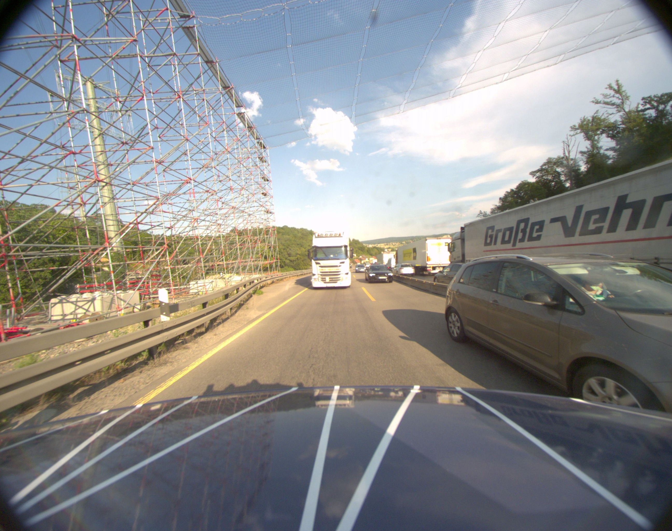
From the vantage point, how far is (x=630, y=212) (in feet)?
22.8

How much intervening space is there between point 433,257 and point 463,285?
20824mm

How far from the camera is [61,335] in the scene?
20.8 feet

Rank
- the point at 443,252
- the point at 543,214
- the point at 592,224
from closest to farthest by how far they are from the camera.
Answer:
the point at 592,224
the point at 543,214
the point at 443,252

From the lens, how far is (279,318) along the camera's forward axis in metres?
7.60

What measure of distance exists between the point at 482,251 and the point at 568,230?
18.3 ft

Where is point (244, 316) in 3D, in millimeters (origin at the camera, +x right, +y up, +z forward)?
(-3207, -1660, 8187)

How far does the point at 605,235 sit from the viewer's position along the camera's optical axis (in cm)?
762

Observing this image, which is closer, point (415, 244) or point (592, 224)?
point (592, 224)

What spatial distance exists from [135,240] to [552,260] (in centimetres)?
2192

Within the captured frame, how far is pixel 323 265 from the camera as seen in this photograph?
566 inches

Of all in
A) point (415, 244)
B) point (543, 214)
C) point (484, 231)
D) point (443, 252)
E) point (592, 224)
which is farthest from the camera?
point (415, 244)

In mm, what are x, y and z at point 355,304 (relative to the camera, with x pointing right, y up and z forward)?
(737, -1507, 9793)

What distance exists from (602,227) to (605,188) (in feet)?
4.07

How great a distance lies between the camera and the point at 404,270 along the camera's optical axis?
24483 mm

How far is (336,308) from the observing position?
9.21m

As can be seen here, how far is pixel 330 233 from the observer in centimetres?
1510

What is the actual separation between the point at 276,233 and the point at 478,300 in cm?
2869

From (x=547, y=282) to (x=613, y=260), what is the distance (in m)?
6.46

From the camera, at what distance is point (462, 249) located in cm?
1686

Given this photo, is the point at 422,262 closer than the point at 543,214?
No

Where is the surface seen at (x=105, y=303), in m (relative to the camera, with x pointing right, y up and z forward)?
(-7.94, -1.21, 8.07)
